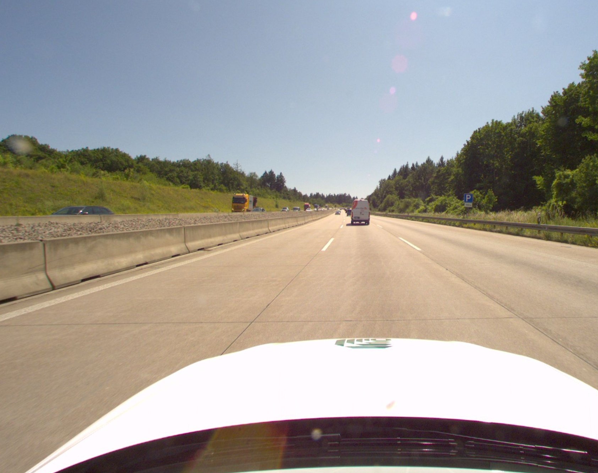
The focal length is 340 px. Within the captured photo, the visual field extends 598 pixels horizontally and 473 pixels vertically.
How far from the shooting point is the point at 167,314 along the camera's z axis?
18.8ft

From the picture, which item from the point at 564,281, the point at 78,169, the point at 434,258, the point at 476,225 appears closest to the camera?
the point at 564,281

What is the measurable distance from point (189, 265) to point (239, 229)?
9.17 metres

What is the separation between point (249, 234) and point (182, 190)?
65.0 metres

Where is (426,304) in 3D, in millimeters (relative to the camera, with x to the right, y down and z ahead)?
(2066, 1083, 5345)

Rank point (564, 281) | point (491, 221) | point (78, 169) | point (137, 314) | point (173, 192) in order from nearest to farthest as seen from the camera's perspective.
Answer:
point (137, 314) → point (564, 281) → point (491, 221) → point (173, 192) → point (78, 169)

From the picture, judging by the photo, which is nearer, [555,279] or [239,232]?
[555,279]

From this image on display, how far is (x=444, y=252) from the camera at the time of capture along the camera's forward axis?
454 inches

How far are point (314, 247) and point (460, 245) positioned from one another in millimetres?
6192

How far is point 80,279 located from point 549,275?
10.6m

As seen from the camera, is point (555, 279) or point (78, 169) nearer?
point (555, 279)

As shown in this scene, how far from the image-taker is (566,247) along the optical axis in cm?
1179

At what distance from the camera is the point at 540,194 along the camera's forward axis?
51.0m

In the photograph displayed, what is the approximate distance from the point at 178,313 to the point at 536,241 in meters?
15.4

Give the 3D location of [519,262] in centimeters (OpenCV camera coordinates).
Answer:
(632, 76, 899)

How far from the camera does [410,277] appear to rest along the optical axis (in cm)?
762

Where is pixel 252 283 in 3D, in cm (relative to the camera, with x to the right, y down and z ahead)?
(-91, 97, 771)

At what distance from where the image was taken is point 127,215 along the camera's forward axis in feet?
54.8

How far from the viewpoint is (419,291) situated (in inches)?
245

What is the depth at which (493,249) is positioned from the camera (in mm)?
11929

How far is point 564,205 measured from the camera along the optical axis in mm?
24267

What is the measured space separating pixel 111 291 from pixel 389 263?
6.64m
